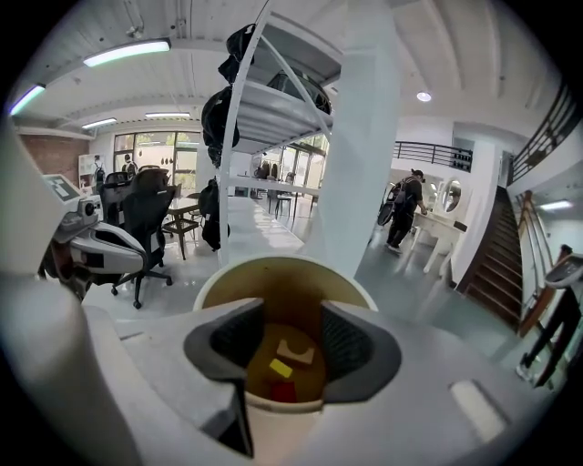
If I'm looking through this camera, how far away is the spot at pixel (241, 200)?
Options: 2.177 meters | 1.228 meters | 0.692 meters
2.177 meters
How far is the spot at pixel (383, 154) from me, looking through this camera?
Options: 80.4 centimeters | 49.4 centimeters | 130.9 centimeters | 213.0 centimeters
49.4 centimeters
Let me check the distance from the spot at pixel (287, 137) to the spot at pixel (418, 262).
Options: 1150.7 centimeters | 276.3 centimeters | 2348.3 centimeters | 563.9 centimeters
276.3 centimeters
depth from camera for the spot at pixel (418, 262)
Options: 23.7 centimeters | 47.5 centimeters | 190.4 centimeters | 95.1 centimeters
190.4 centimeters
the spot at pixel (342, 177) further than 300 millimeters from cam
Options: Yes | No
Yes
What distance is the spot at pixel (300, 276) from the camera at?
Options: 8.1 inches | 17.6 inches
8.1 inches
